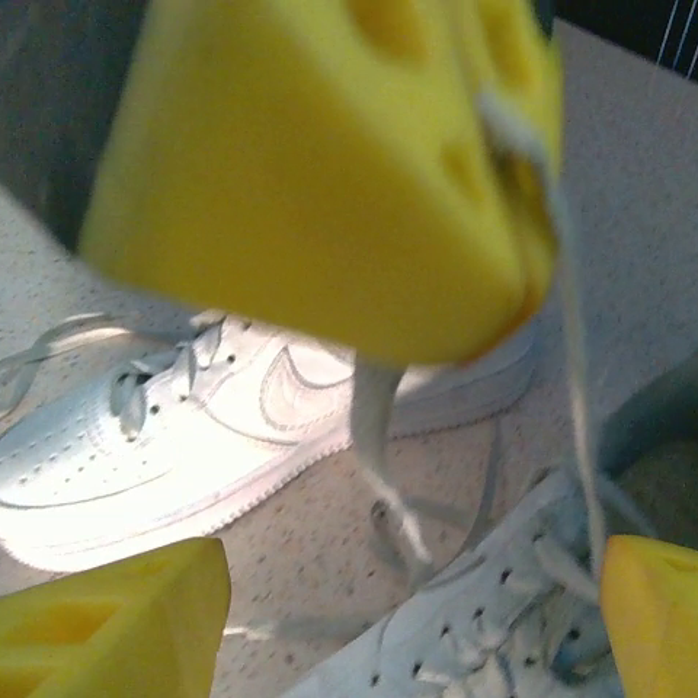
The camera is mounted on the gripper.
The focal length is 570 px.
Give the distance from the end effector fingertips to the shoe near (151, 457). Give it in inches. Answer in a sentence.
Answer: The Euclidean distance from the gripper fingertips to the shoe near (151, 457) is 6.9in.
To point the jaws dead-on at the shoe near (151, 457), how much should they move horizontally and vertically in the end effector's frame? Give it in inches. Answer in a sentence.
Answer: To line the gripper up with the shoe near (151, 457) in its own frame, it should move 4.2in to the left and 2.7in down.
